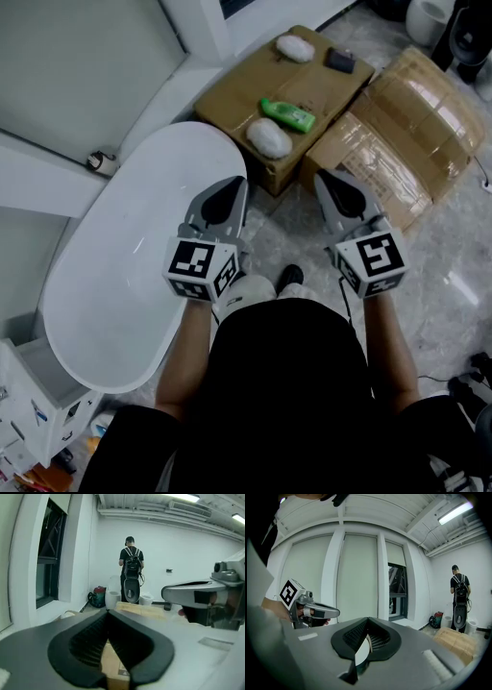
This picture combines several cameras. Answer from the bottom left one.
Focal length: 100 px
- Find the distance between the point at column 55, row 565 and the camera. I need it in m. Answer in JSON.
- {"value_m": 1.36}
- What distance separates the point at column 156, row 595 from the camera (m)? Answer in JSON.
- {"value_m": 3.13}
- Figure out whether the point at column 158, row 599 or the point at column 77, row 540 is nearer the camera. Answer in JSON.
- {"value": "point at column 77, row 540"}
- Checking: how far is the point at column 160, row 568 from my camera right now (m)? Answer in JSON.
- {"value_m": 2.95}
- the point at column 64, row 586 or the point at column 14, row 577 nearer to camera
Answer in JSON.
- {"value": "point at column 14, row 577"}
